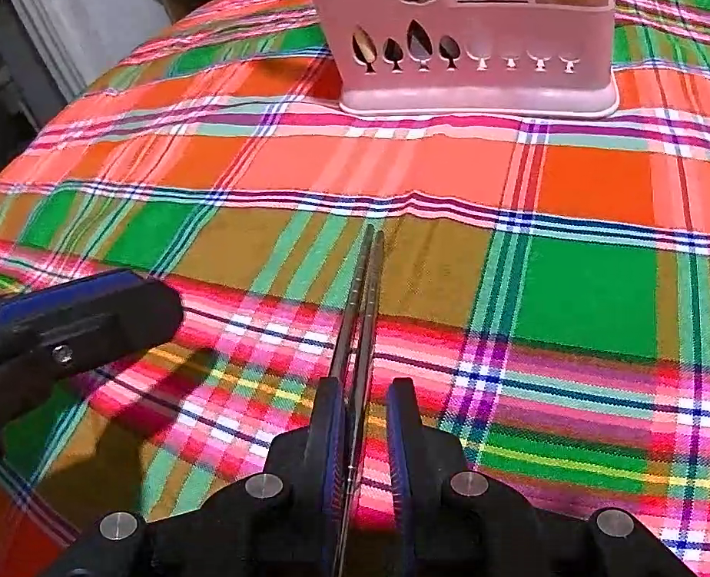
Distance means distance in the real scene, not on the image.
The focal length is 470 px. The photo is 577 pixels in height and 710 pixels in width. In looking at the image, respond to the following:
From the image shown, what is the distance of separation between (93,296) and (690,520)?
6.54 inches

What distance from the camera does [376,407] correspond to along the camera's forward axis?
132mm

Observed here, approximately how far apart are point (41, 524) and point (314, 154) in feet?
0.655

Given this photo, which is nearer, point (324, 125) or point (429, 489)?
point (429, 489)

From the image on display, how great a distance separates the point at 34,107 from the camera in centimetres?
169.4

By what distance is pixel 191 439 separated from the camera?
140 mm

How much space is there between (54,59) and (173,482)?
4.900ft

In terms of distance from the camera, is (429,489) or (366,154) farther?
(366,154)

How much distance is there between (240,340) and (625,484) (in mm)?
128

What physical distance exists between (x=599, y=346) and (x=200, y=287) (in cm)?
14.6

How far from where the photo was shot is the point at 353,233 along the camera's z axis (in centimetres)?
17.8

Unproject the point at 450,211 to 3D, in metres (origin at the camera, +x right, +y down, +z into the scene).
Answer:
(0.035, -0.028, 0.170)

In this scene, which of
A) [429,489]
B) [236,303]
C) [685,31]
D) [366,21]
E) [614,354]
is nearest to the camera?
[429,489]

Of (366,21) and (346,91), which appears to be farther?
(346,91)

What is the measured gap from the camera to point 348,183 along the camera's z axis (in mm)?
199

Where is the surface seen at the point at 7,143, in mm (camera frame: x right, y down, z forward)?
(-2176, -886, 2262)

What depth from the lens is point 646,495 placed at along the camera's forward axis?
0.094 metres

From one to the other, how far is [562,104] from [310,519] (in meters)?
0.201

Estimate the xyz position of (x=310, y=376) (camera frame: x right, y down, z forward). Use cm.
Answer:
(-1.4, 2.7, 14.4)

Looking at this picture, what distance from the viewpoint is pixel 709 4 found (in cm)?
23.8

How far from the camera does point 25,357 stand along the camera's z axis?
0.087 m

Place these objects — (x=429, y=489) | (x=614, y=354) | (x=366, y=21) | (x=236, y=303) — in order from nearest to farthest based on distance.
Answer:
(x=429, y=489) → (x=614, y=354) → (x=236, y=303) → (x=366, y=21)

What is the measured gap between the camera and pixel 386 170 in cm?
19.7
